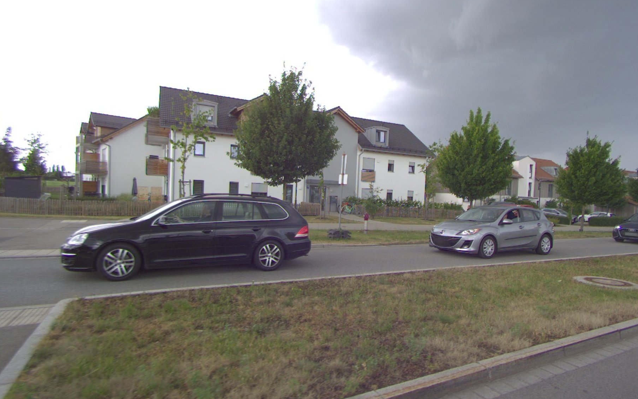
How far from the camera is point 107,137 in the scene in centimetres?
3486

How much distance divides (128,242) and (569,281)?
7.90m

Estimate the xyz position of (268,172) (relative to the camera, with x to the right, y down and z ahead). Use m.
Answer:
(-2.09, -1.08, 14.60)

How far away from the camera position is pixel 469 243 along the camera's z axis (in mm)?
9452

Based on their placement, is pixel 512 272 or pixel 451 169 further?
pixel 451 169

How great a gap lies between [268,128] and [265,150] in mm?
1098

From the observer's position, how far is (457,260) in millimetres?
8391

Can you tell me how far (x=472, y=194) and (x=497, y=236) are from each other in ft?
36.5

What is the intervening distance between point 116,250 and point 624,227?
19.8m

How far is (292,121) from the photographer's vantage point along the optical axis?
45.7 ft

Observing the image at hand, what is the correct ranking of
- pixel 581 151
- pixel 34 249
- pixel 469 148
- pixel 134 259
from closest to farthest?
pixel 134 259 → pixel 34 249 → pixel 469 148 → pixel 581 151

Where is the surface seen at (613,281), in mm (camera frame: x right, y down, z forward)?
(5596, 1495, 6485)

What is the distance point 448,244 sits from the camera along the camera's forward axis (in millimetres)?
9902

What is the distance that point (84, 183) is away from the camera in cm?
3805

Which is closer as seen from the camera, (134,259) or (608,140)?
(134,259)

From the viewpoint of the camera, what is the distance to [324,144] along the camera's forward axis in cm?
1535

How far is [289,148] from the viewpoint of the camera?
13782mm

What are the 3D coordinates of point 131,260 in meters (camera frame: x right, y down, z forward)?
(-3.11, 0.96, 5.85)

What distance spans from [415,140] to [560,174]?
50.2 ft

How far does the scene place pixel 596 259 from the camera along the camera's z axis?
28.5 ft

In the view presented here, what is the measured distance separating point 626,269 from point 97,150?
44.3 m

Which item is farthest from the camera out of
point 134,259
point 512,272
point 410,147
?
point 410,147
